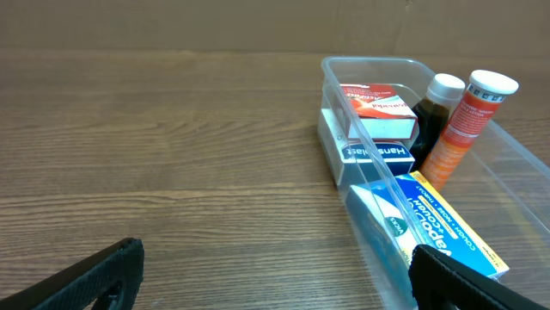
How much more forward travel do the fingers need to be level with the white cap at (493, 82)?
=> 15.4 cm.
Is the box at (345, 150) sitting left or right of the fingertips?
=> Easy: right.
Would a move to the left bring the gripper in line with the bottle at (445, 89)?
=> No
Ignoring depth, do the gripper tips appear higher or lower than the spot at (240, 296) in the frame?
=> The gripper tips are higher in the frame.
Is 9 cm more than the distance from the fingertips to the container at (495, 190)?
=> No
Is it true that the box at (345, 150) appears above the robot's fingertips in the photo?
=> Yes.
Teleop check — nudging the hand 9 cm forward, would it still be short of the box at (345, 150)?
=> Yes
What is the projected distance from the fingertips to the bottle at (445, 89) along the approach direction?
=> Approx. 19.9 cm.
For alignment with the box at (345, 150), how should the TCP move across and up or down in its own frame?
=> You'd move 7.1 cm right and 5.0 cm down.
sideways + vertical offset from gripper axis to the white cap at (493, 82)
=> Move 17.4 cm right and 2.8 cm up.
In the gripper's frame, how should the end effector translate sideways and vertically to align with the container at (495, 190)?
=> Move 18.3 cm right and 5.5 cm down.
